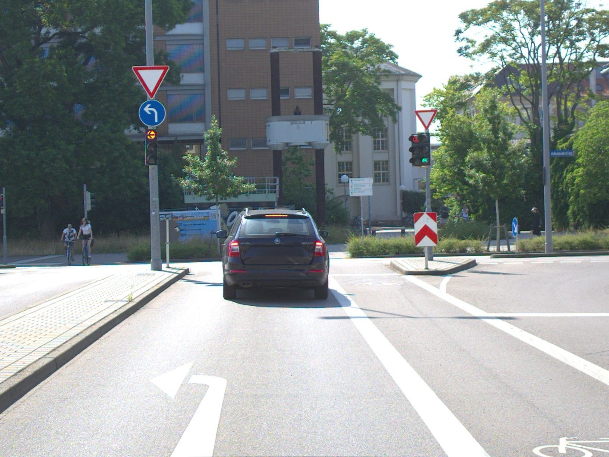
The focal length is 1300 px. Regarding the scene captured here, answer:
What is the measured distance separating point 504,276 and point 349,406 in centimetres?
1775

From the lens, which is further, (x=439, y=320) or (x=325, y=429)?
(x=439, y=320)

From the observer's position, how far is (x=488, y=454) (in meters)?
8.01

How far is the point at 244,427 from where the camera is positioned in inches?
356

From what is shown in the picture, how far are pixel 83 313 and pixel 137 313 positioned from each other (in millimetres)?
1151

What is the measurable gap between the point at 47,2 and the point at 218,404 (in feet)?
219

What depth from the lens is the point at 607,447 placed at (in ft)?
27.1

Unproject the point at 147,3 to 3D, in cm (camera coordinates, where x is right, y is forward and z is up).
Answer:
(-842, 6982, 1194)

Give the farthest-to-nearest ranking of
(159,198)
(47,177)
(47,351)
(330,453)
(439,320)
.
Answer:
(159,198) > (47,177) > (439,320) > (47,351) > (330,453)

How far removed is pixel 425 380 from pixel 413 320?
237 inches

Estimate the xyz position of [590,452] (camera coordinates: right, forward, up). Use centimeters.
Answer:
(178, 812, -138)

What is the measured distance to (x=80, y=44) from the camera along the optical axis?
7703 cm

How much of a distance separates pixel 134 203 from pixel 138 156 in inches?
202

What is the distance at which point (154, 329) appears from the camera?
15.8m

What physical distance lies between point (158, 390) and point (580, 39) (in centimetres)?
7211

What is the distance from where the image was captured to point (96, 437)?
8500 millimetres

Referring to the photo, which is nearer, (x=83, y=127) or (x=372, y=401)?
(x=372, y=401)

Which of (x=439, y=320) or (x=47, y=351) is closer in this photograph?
(x=47, y=351)

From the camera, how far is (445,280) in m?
26.2

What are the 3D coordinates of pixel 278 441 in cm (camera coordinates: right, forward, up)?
(-17, 845, -137)

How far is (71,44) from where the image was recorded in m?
76.3

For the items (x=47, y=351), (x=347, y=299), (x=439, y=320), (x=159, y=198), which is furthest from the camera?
(x=159, y=198)

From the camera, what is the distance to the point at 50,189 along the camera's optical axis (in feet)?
219
